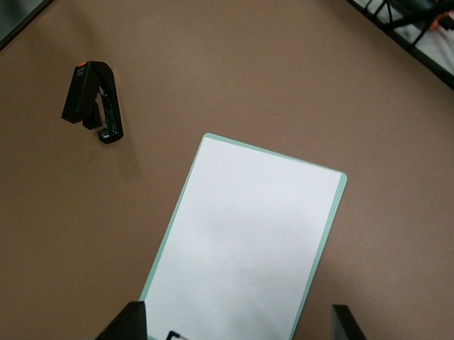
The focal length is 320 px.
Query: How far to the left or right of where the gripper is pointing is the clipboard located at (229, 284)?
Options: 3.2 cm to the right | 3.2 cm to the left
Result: 3.2 cm to the left
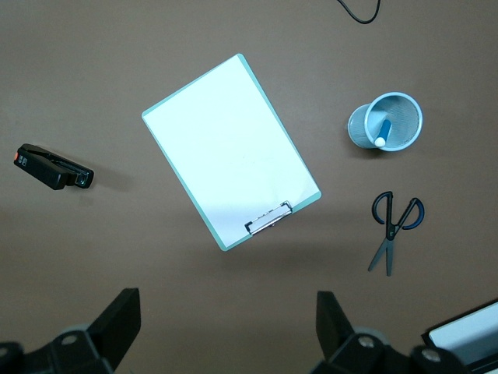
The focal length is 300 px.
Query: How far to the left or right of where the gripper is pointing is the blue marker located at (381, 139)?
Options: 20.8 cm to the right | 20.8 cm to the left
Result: 20.8 cm to the right
